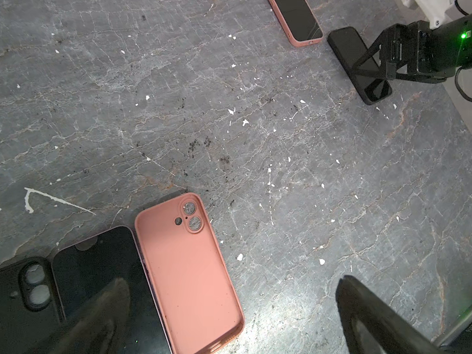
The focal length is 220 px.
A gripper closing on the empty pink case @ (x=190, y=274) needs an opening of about 78 mm.
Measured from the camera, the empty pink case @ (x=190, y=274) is 234 mm away.
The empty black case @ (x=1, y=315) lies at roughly 184 mm from the camera.
